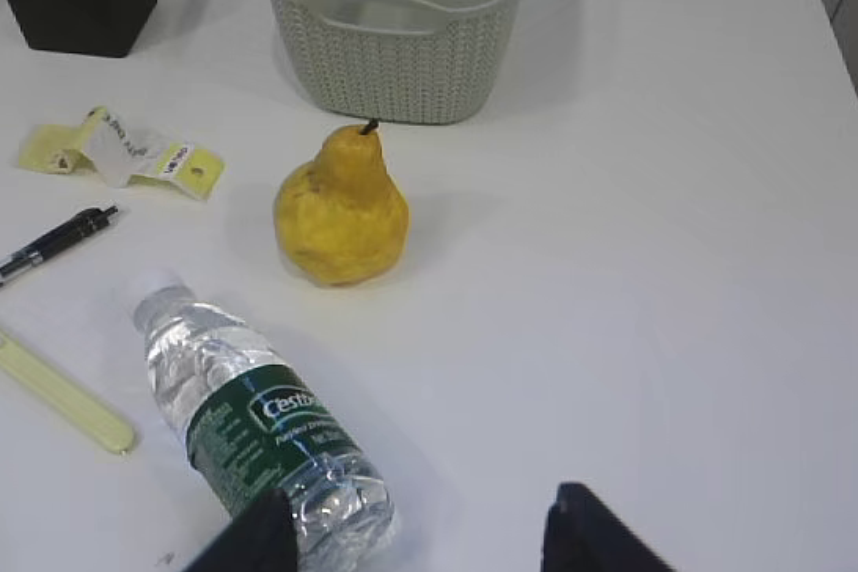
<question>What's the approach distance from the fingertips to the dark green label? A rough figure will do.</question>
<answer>18 cm</answer>
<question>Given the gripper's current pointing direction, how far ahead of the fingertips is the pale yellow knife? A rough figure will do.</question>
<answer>24 cm</answer>
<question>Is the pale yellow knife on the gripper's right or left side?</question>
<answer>left</answer>
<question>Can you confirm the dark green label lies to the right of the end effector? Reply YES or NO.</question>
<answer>NO</answer>
